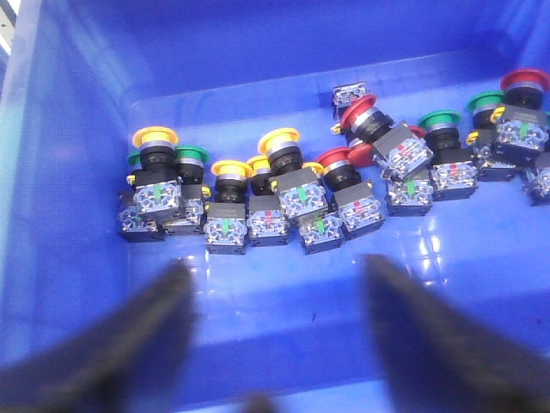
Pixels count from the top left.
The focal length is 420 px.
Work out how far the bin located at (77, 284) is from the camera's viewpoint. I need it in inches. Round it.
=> 11 in
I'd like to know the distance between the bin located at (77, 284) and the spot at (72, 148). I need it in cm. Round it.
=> 10 cm
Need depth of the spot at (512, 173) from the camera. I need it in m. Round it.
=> 0.37 m
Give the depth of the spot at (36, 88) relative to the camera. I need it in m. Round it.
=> 0.27 m
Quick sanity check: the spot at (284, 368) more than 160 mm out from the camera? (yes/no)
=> yes
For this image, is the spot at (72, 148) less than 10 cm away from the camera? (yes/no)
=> no
